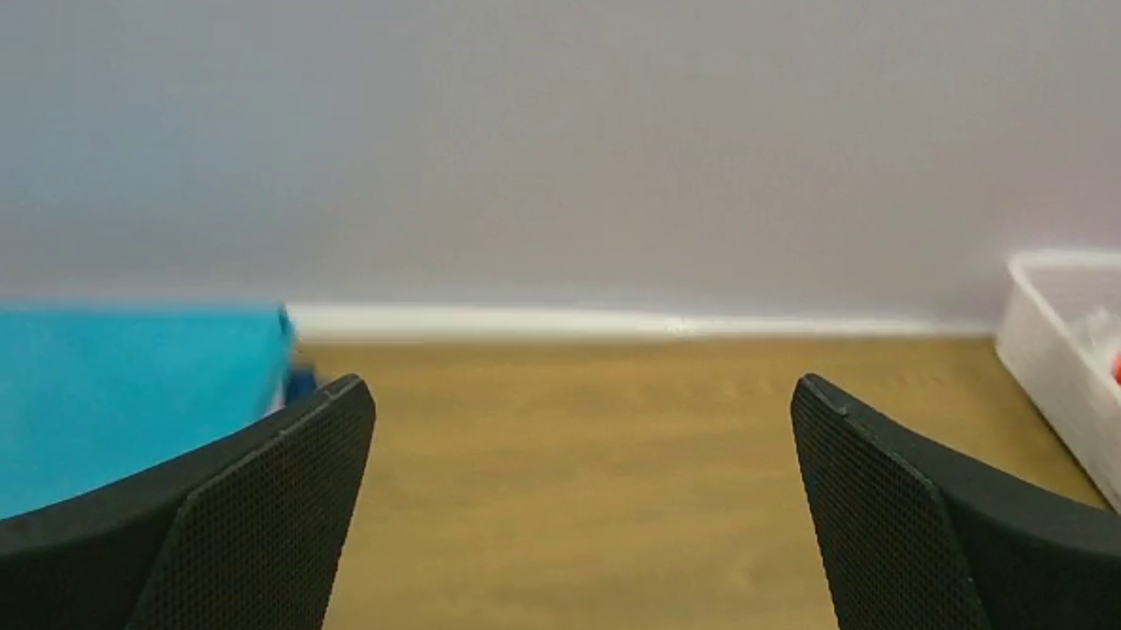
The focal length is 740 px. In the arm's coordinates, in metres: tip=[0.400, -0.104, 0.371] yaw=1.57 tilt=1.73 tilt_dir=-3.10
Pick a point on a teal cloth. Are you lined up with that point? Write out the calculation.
Teal cloth: pixel (110, 391)
Spot straight below the gripper: below the image
Offset right in the image ≈ -0.237 m
Offset up in the image ≈ 0.203 m
Image right, in the arm's axes = (cos(yaw), sin(yaw)) = (cos(1.57), sin(1.57)) = (0.001, 1.000)
Image up, in the arm's axes = (-sin(yaw), cos(yaw)) = (-1.000, 0.001)
Move = offset right × image right + offset up × image up = -0.237 × (0.001, 1.000) + 0.203 × (-1.000, 0.001) = (-0.203, -0.237) m
Target = tip + move = (0.400, -0.104) + (-0.203, -0.237) = (0.197, -0.341) m
Distance to move = √((-0.203)² + (-0.237)²) = 0.312 m
Lined up (within 0.02 m)? 0.312 ≥ 0.02, so no
